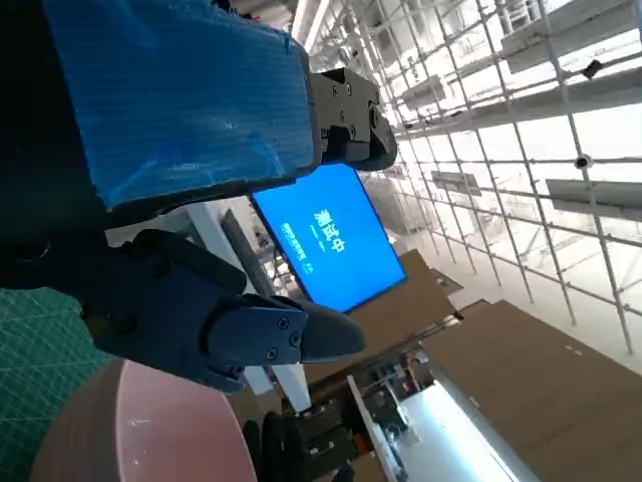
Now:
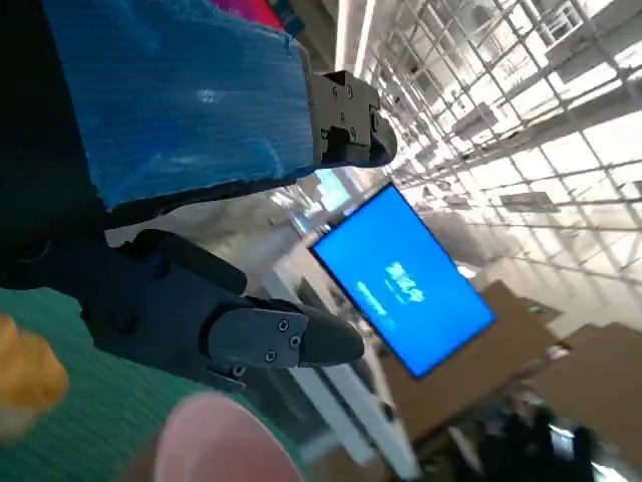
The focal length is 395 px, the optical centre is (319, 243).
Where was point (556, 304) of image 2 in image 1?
[459, 279]
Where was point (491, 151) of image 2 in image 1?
[433, 125]
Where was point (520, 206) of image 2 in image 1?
[448, 184]
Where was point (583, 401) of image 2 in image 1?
[463, 363]
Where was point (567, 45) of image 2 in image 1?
[522, 36]
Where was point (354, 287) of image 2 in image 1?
[280, 228]
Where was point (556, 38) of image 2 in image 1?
[514, 28]
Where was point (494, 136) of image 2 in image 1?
[438, 111]
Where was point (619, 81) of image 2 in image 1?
[556, 83]
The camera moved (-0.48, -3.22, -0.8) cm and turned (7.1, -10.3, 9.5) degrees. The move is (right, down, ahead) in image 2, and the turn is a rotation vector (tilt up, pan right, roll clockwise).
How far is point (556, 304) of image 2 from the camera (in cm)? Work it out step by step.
Match in image 1: (459, 279)
Lens distortion: small
Corrected for the turn = (459, 279) rotated by (-7.1, 10.3, -9.5) degrees = (557, 302)
Parallax in y = 302 - 304 = -2 px, too small to triangulate
Depth ≈ 412.3 cm
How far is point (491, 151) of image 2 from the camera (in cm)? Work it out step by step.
Match in image 1: (433, 125)
Lens distortion: small
Corrected for the turn = (433, 125) rotated by (-7.1, 10.3, -9.5) degrees = (491, 147)
Parallax in y = 147 - 151 = -4 px, too small to triangulate
Depth ≈ 394.1 cm
